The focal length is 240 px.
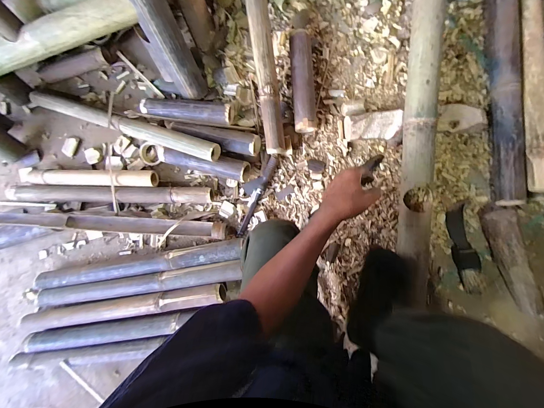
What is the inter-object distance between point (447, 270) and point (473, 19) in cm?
67.5

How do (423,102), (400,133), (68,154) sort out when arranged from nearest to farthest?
(423,102)
(400,133)
(68,154)

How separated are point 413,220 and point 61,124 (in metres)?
1.08

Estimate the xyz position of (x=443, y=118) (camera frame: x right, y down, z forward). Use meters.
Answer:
(0.435, -0.217, 0.604)

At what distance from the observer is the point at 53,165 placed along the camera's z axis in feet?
2.50

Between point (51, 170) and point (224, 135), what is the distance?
55.5cm

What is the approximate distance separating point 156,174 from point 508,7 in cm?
100.9

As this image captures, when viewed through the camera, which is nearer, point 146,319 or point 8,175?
point 146,319

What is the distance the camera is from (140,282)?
0.68 meters

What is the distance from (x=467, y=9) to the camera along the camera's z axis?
642mm

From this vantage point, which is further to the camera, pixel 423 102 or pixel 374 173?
pixel 374 173

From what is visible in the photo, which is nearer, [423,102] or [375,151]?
[423,102]

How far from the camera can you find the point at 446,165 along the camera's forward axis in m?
0.64

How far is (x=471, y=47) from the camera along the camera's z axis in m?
0.64

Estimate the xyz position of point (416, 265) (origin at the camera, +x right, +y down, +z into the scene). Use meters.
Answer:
(0.341, 0.144, 0.559)

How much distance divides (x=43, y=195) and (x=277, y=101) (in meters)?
0.75

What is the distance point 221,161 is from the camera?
0.64 metres

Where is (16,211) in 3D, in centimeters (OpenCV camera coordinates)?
(-79.5, 2.5, 74.0)

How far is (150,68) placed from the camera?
0.73 metres

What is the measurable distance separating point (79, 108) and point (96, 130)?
77 millimetres

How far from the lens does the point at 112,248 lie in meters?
0.74

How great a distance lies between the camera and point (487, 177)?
0.62 metres

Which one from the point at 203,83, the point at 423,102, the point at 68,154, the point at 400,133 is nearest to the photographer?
the point at 423,102
